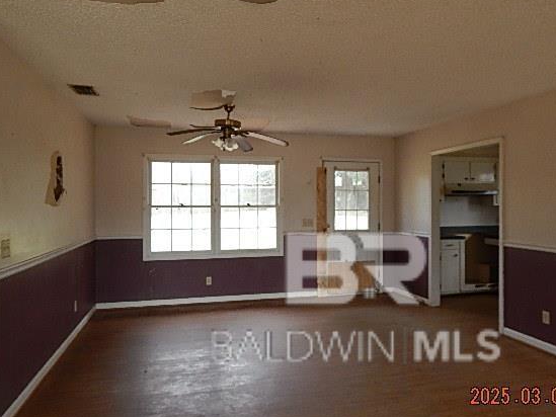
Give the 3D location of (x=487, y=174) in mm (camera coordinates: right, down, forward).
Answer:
(3286, -532, 6695)

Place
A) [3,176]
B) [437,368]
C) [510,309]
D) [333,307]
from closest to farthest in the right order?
1. [3,176]
2. [437,368]
3. [510,309]
4. [333,307]

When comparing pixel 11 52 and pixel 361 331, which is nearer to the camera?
pixel 11 52

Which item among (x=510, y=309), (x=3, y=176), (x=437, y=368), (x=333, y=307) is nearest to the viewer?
(x=3, y=176)

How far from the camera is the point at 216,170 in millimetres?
6049

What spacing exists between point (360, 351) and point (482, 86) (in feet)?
8.67

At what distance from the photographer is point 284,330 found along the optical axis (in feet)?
15.6

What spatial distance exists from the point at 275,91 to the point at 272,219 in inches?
106

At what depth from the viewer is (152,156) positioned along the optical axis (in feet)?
19.2

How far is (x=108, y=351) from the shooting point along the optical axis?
4100 mm

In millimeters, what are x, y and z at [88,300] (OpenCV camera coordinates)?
(-2288, 1107, 5266)

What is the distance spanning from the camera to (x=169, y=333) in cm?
464

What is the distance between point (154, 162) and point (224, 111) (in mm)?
1600

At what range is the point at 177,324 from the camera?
4.99 m

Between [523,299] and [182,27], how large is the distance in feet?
13.0

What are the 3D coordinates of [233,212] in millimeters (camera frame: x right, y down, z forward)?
(-631, 49, 6126)

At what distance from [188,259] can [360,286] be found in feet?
8.48

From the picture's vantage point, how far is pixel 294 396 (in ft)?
10.2

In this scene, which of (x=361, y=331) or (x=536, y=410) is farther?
(x=361, y=331)

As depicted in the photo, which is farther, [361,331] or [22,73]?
[361,331]

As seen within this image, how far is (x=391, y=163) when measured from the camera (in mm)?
6708

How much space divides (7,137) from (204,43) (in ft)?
4.57

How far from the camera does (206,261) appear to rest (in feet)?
19.7
